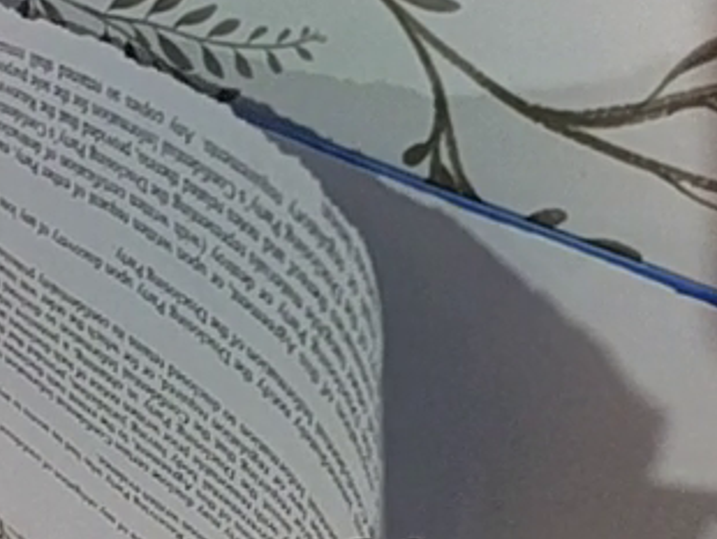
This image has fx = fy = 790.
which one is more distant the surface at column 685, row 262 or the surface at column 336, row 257 surface at column 336, row 257
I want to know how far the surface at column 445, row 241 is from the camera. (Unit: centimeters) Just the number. 11.2
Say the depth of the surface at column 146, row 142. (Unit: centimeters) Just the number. 12.8
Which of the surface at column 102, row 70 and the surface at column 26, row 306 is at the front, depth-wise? surface at column 102, row 70
